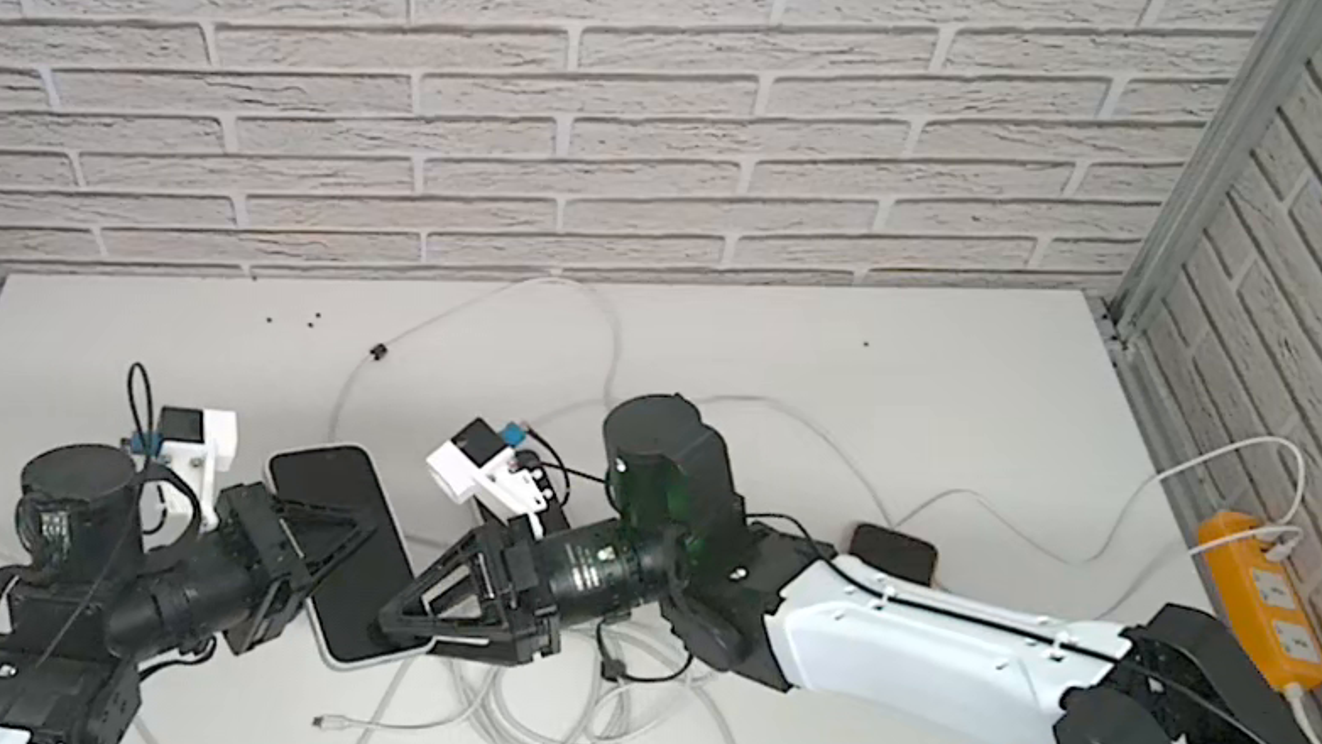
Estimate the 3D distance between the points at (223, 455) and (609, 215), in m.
0.562
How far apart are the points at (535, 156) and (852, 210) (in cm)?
31.4
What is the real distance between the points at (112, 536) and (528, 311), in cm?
67.0
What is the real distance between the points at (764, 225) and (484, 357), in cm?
30.2
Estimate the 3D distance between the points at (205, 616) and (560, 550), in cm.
20.8
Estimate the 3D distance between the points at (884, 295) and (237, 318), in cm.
65.7
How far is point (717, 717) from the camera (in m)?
0.943
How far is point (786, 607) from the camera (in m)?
0.643
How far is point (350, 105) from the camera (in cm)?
108.5
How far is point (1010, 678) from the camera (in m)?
0.537
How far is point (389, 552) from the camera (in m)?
0.762
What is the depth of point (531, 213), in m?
1.177
